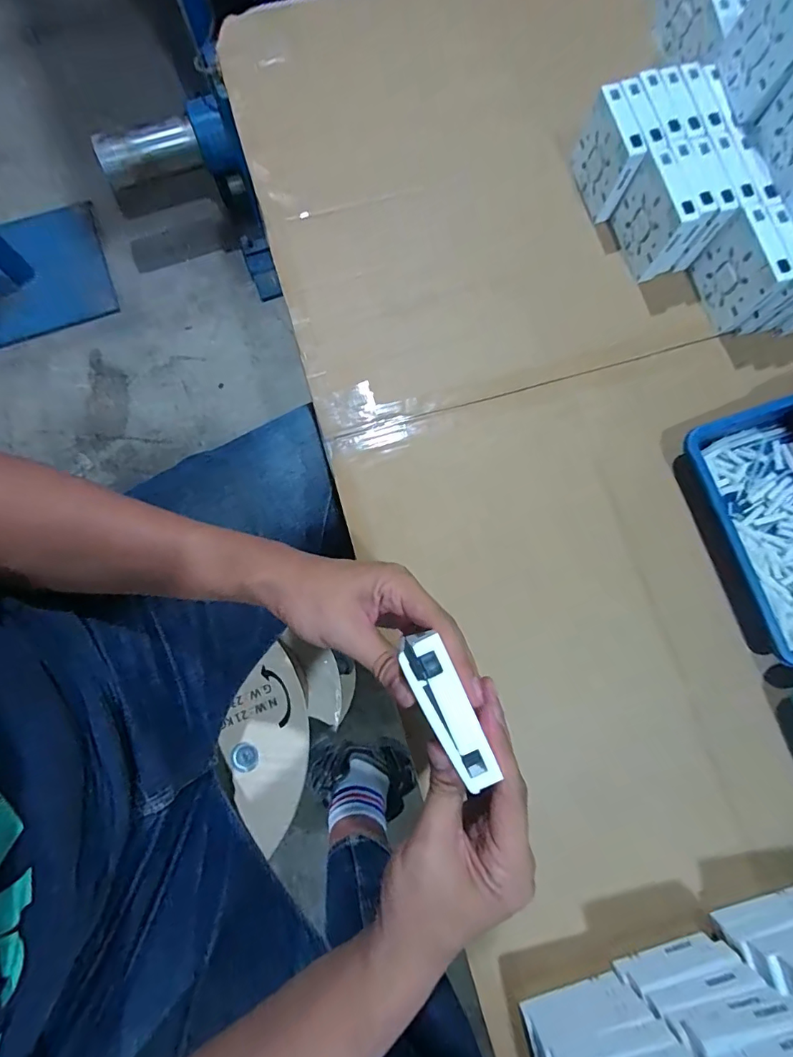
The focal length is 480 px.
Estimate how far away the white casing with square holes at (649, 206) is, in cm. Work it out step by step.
Edge pixels: (684, 167), (628, 269)
True size ≈ 12.2 cm
Apparent size = √((684 - 628)² + (269 - 167)²) = 116 px
Distance from the camera = focal length × true size / apparent size = 480 × 12.2 / 116 = 50.5 cm
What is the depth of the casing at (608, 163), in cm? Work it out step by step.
Edge pixels: (618, 83), (595, 224)
True size ≈ 15.4 cm
Apparent size = √((618 - 595)² + (224 - 83)²) = 143 px
Distance from the camera = focal length × true size / apparent size = 480 × 15.4 / 143 = 51.7 cm
